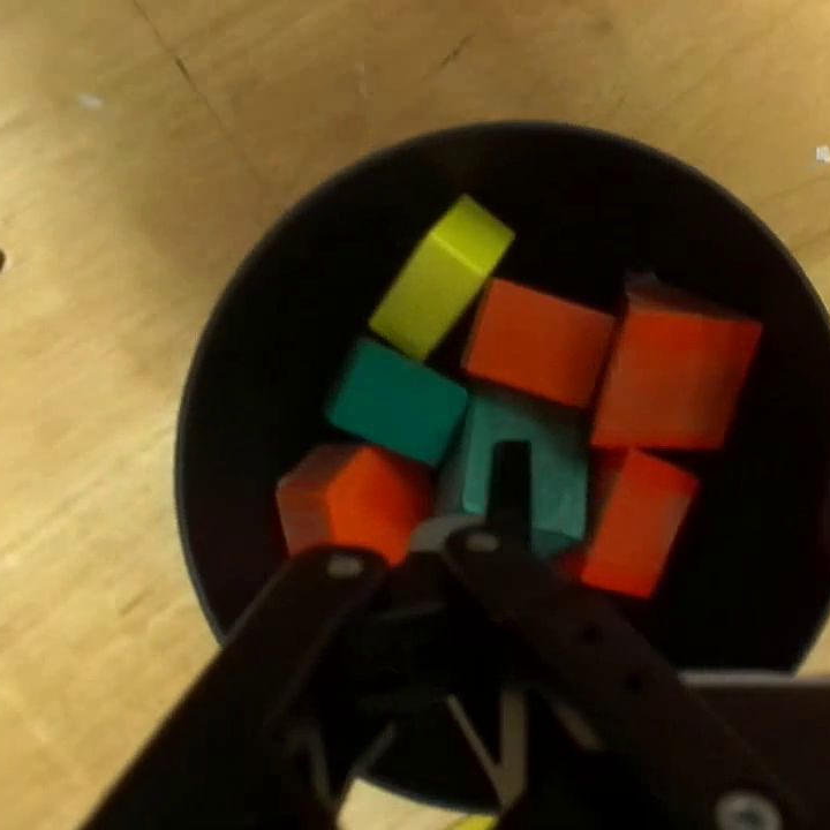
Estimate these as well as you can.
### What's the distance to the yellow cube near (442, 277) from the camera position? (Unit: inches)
Around 8.7 in

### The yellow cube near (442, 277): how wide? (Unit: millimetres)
Around 20 mm

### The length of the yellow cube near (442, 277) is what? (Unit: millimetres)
Around 44 mm

